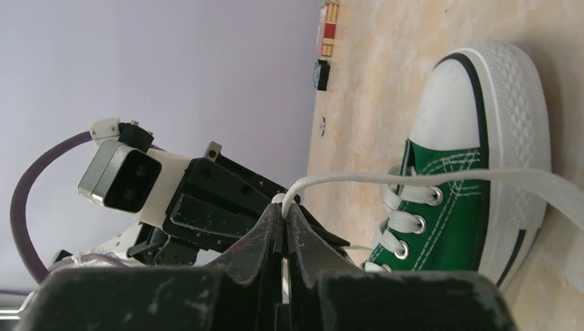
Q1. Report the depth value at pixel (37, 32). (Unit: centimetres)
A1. Around 63.5 cm.

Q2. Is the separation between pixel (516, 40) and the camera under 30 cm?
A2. yes

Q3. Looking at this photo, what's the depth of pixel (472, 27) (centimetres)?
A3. Maybe 19.6 cm.

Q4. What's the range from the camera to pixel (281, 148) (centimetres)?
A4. I'd say 76.7 cm.

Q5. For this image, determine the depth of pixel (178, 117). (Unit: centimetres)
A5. It's roughly 72.0 cm from the lens.

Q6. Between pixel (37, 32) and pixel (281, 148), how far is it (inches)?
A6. Somewhere around 23.2 in.

